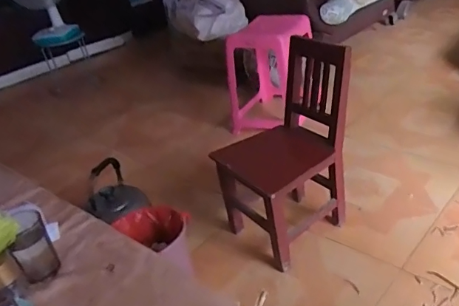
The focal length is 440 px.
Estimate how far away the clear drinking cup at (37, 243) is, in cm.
72.5
